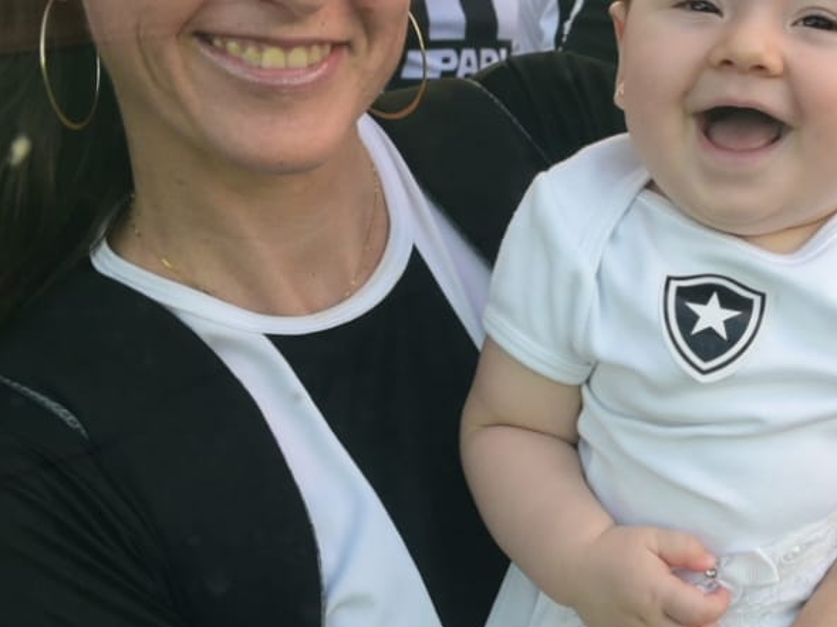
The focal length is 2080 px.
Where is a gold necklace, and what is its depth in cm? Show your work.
Position in the image: (365, 239)
Edges: (149, 250), (374, 229)
Apparent size = sqrt((374 - 149)^2 + (250 - 229)^2) = 226 px
True size ≈ 10.3 cm
Distance from the camera = focal length * true size / apparent size = 2080 * 10.3 / 226 = 94.8 cm
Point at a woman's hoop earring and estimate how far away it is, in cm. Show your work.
Position in the image: (49, 76)
Edges: (44, 3), (83, 127)
Apparent size = sqrt((83 - 44)^2 + (127 - 3)^2) = 130 px
True size ≈ 5.4 cm
Distance from the camera = focal length * true size / apparent size = 2080 * 5.4 / 130 = 86.4 cm
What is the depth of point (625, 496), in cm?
89.3
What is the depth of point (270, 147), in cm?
87.5
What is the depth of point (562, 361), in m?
0.89
